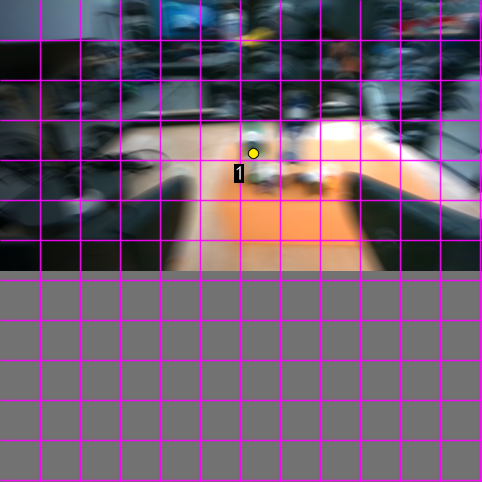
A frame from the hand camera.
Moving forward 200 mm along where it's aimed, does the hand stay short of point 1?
yes
